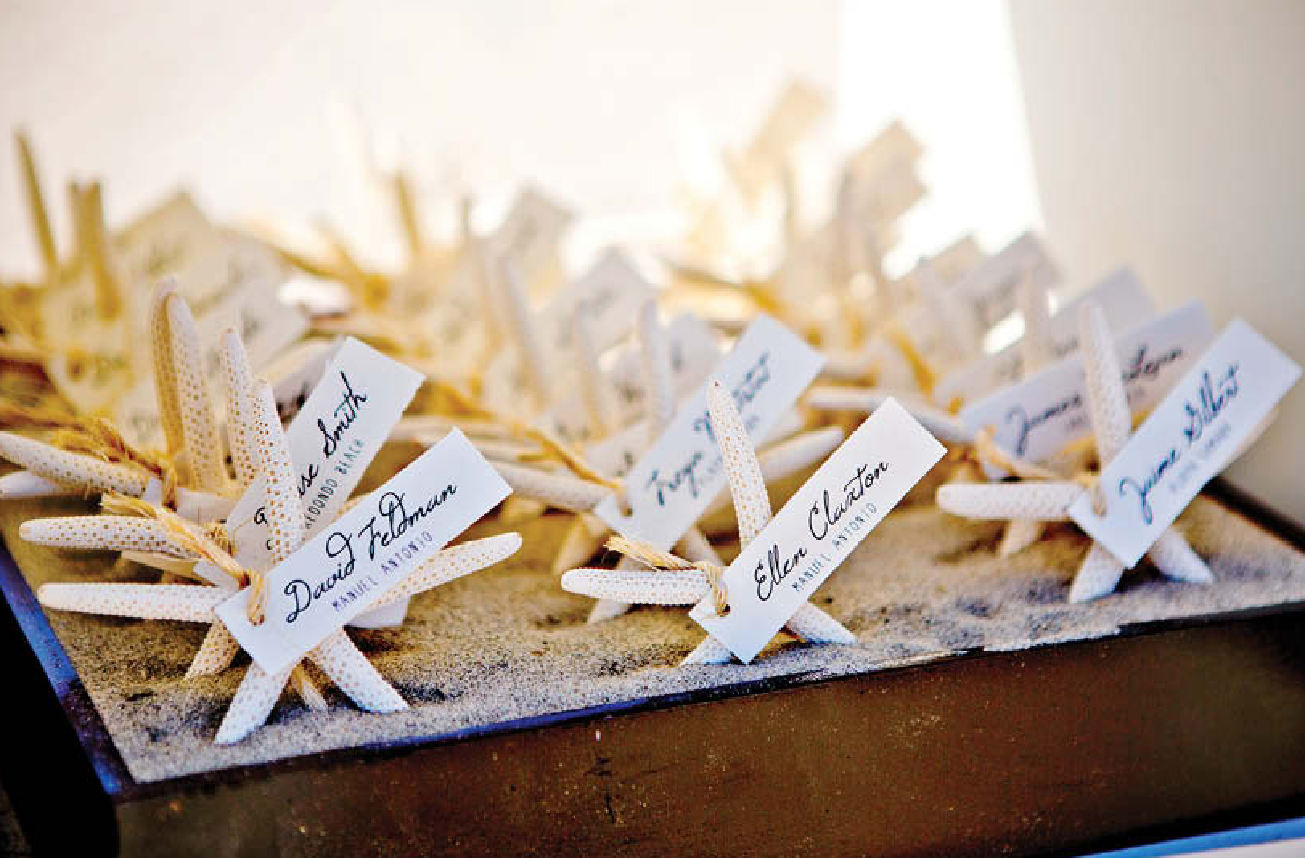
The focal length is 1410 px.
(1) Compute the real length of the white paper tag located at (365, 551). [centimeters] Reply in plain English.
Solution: It comes to about 6.0cm.
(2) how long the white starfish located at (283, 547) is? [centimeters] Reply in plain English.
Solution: It comes to about 9.5cm.
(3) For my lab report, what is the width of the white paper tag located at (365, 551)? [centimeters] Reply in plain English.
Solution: Maybe 1.7cm.
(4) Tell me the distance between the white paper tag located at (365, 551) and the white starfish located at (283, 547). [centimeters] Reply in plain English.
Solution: Best guess: 1.6cm.
